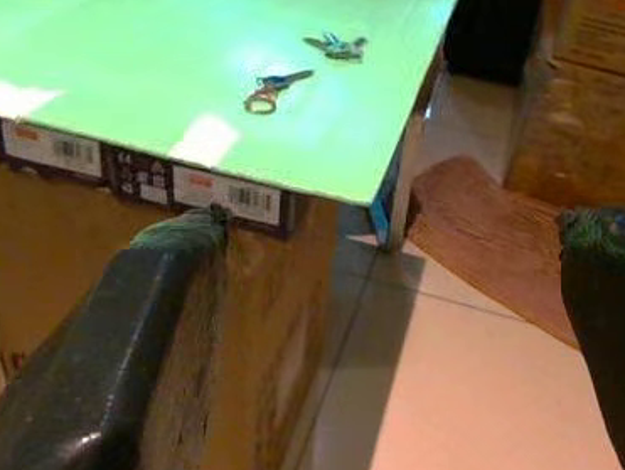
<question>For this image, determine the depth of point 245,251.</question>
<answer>499 millimetres</answer>
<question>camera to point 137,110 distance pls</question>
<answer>480 millimetres</answer>
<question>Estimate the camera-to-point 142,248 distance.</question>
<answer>82 millimetres</answer>
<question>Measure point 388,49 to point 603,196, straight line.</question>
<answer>797 millimetres</answer>
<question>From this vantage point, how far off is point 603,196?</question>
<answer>1219 millimetres</answer>
